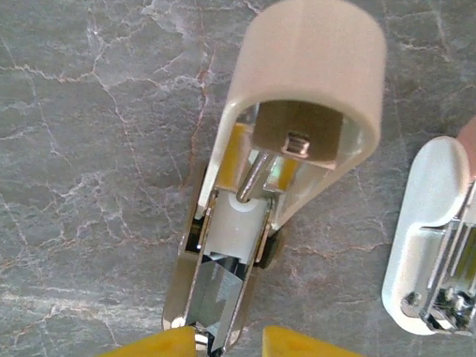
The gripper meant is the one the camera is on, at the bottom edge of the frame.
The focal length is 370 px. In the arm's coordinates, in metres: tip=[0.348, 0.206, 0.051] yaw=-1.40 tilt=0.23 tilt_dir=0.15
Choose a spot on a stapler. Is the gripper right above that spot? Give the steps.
Stapler: at (464, 197)
Spot straight below the gripper: (230, 311)
Gap right in the picture ≈ 0.060 m
Gap up in the picture ≈ 0.035 m
Picture right, in the arm's axes = (cos(yaw), sin(yaw)) = (cos(-1.40), sin(-1.40)) = (0.170, -0.985)
Picture up, in the arm's axes = (-sin(yaw), cos(yaw)) = (0.985, 0.170)
Move = gap right × picture right + gap up × picture up = 0.060 × (0.170, -0.985) + 0.035 × (0.985, 0.170) = (0.045, -0.053) m
Target = tip + move = (0.348, 0.206) + (0.045, -0.053) = (0.393, 0.153) m
Distance to move = √(0.045² + (-0.053)²) = 0.070 m
Lined up (within 0.02 m)? 0.070 ≥ 0.02, so no
